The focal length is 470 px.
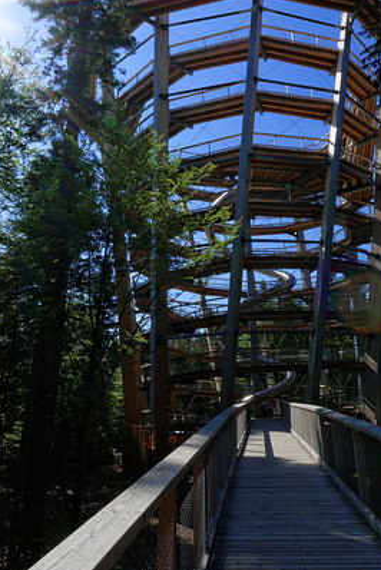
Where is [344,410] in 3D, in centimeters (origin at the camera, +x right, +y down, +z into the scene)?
(796, 641, 2546)

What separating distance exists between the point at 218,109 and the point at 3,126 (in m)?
10.3

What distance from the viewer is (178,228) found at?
983 centimetres

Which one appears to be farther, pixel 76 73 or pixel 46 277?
pixel 76 73

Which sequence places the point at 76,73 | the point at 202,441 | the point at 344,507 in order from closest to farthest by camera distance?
the point at 202,441 → the point at 344,507 → the point at 76,73

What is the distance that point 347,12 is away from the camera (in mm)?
20446

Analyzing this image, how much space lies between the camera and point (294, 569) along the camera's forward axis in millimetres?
4288

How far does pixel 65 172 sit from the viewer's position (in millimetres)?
9774

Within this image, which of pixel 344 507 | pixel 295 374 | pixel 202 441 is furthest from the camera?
pixel 295 374

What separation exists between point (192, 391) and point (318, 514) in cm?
2059

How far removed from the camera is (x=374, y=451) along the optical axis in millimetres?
5287

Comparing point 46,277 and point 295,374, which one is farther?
point 295,374

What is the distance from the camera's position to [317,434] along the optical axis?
9.87 m

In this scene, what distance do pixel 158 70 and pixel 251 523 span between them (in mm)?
19063

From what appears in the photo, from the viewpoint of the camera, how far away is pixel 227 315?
65.4 feet

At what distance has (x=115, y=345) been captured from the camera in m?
9.80

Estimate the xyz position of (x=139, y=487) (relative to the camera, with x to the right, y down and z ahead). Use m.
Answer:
(-0.26, 1.03, 2.53)

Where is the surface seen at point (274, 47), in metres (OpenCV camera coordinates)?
(3.76, -10.66, 20.63)

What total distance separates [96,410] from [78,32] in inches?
374

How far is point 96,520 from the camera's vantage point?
1917 millimetres

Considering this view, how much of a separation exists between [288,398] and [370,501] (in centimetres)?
2186

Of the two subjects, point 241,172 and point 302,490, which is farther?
point 241,172

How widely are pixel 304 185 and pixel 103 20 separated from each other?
14985mm
